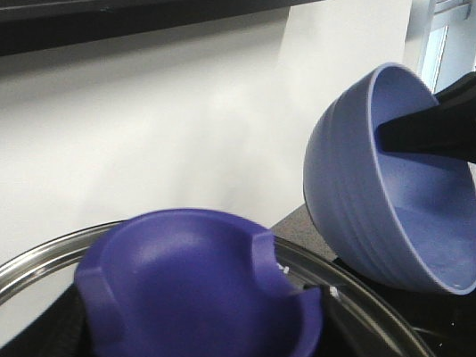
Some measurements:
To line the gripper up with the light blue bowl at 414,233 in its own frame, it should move 15.4 cm to the right and 6.7 cm down.
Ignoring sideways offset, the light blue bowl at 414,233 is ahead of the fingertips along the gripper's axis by 18.2 cm.
